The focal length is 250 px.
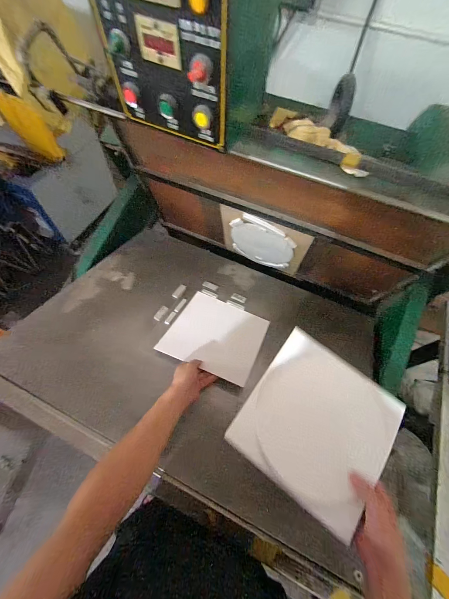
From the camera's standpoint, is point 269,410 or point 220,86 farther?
point 269,410

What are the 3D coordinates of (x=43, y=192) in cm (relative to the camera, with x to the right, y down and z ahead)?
(-109.2, -64.4, 149.9)

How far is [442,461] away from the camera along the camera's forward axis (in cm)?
66.7

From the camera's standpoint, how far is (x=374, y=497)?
0.425 m

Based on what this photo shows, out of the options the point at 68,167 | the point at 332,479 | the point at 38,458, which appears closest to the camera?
the point at 332,479

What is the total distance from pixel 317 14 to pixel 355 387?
6.012ft

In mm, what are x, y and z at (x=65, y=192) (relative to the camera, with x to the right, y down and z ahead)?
(-1014, -684, 1578)

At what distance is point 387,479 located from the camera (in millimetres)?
680

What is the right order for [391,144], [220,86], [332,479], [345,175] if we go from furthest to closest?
[391,144] > [345,175] > [332,479] > [220,86]

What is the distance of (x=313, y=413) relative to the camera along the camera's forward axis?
1.596 ft

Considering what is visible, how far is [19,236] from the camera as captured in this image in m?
1.556

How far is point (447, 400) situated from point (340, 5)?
6.042 feet

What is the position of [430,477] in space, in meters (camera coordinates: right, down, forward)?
(0.543, 0.467, 0.653)

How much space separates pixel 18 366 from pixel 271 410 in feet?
2.016

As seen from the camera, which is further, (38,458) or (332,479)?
(38,458)

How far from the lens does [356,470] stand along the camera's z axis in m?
0.445

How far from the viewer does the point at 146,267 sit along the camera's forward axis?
2.891 ft

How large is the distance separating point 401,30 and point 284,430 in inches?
76.17

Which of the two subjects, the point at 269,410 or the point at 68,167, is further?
the point at 68,167

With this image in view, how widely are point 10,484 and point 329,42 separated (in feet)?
9.298

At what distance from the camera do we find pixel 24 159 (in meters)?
1.359

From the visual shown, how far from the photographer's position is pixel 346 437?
467 mm

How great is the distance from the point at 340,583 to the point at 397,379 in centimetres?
48.2
